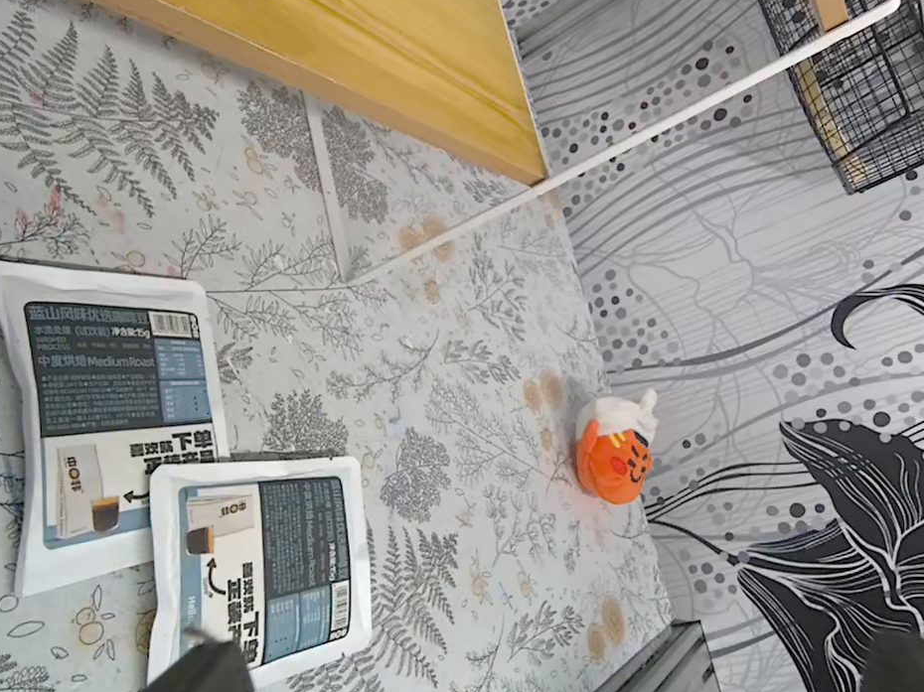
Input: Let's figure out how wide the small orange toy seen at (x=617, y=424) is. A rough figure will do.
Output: 7 cm.
